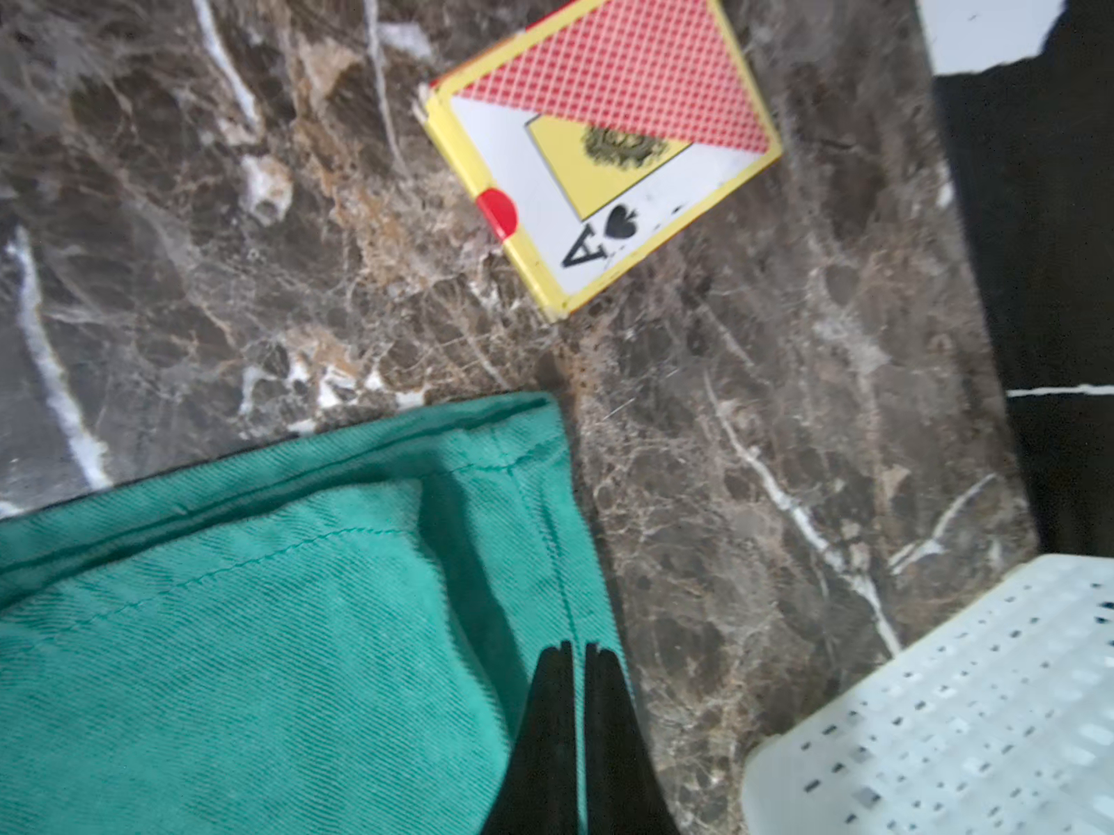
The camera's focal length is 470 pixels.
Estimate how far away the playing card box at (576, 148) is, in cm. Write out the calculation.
Actual span ≈ 9.5 cm
Edge pixels: (481, 210), (737, 46)
Span in the image = √((737 - 481)² + (210 - 46)²) = 304 px
Distance = focal length · actual span / span in the image = 470 · 9.5 / 304 = 14.7 cm
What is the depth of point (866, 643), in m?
0.210
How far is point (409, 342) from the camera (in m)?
0.145
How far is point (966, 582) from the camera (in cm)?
22.6
